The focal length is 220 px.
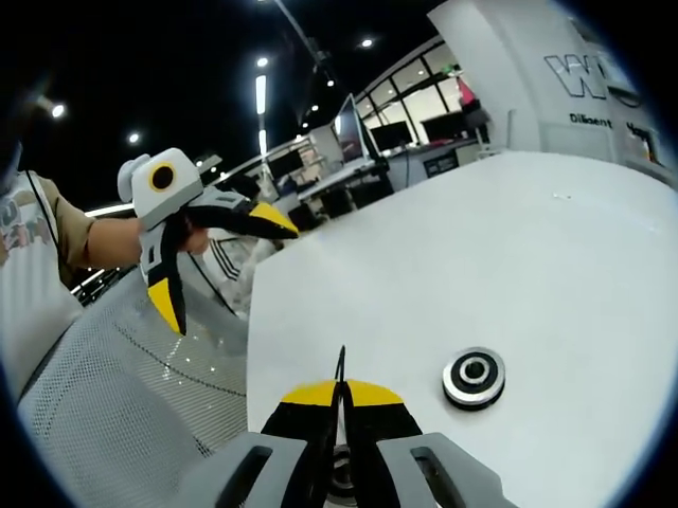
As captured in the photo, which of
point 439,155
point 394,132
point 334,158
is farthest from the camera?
point 334,158

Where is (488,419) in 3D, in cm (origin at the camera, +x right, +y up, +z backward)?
(9.1, -9.3, -9.2)

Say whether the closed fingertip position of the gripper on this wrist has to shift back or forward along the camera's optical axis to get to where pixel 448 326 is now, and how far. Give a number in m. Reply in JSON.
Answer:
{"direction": "forward", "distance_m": 0.047}

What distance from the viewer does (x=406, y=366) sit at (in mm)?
158

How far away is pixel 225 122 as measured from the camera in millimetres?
2631

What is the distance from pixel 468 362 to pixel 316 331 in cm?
16.6

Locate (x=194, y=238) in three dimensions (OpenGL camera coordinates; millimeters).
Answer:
(-166, 35, -212)

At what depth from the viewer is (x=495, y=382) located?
0.318 feet

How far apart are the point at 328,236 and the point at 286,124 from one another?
14.700 feet

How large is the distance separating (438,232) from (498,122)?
2155 mm

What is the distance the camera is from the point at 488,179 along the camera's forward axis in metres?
0.467

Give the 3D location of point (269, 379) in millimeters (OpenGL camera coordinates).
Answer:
(-73, -112, -200)

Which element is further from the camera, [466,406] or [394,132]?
[394,132]

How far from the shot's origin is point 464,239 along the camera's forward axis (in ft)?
0.909

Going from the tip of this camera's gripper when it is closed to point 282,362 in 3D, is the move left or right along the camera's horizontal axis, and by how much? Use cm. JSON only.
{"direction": "left", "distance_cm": 6.6}

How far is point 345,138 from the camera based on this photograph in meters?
0.732

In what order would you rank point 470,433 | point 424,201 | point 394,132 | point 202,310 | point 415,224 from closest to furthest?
point 470,433 → point 202,310 → point 415,224 → point 424,201 → point 394,132

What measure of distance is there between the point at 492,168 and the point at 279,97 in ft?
12.004

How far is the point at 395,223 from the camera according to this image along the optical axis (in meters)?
0.429

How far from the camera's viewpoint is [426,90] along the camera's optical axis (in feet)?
7.920

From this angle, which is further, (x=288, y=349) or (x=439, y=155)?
(x=439, y=155)

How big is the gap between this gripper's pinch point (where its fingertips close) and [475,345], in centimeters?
10.2

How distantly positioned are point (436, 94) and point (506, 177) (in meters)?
3.131

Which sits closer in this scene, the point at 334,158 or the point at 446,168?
the point at 446,168

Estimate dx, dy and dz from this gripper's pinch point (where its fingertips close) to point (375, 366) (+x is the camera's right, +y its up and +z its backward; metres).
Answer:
(0.024, -0.019, -0.045)

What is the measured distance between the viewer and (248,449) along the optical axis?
0.044 meters

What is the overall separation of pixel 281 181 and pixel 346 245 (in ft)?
10.918
